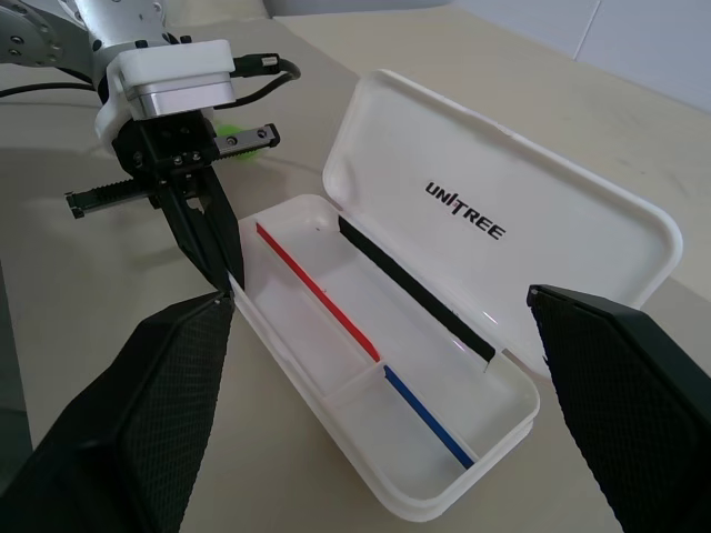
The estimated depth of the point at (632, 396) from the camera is 6.6 centimeters.
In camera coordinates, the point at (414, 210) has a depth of 25.2 centimeters.
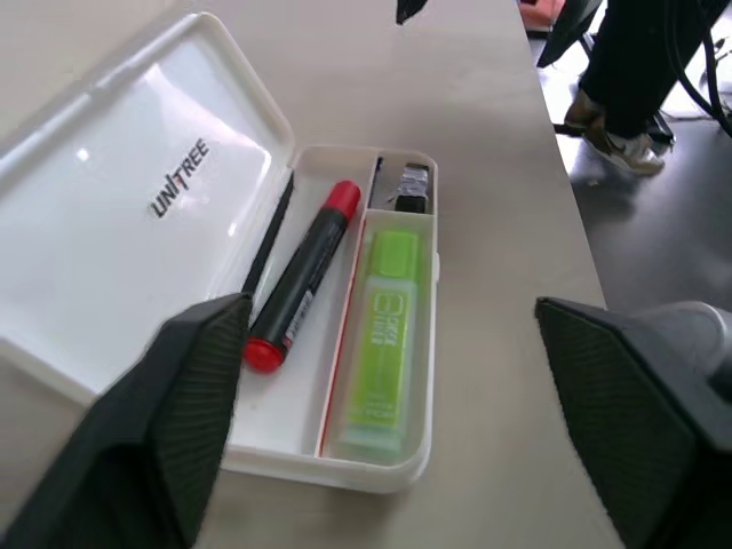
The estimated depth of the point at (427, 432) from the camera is 18.2 centimeters.
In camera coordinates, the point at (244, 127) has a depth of 24.5 centimeters.
